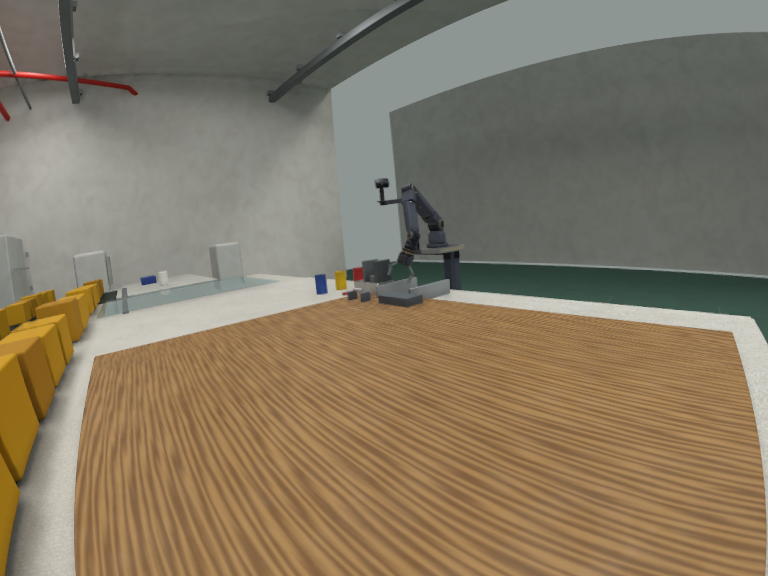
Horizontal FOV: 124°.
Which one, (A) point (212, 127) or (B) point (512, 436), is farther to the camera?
(A) point (212, 127)

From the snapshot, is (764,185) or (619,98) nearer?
(764,185)

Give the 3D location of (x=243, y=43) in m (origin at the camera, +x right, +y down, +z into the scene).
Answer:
(-2.602, -4.527, 5.134)

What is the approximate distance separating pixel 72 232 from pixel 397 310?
21.778 ft

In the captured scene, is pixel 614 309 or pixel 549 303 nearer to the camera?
pixel 614 309

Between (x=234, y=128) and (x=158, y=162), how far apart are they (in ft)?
5.970

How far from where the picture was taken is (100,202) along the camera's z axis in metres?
4.962

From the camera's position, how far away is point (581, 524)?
0.294 m

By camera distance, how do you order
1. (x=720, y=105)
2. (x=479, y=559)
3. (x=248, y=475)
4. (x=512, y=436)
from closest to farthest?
(x=479, y=559), (x=248, y=475), (x=512, y=436), (x=720, y=105)

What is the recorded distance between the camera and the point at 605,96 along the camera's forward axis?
618.7 centimetres

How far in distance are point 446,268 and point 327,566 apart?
2.026 m

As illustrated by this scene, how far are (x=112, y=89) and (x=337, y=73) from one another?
5024 mm

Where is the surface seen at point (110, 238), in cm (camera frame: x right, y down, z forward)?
(-506.2, -91.6, 517.5)

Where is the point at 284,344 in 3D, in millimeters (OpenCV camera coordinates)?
(-316, 179, 1088)

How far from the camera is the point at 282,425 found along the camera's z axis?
0.598 metres

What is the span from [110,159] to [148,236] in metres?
1.727

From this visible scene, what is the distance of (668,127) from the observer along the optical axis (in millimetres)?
5306

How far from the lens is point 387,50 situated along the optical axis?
247.15 inches

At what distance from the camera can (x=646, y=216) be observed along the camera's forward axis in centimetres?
618.1

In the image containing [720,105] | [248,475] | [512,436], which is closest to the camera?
[248,475]

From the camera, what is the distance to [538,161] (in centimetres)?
789.3

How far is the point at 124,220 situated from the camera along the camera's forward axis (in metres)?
5.332

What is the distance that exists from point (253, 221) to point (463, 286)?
4.539m
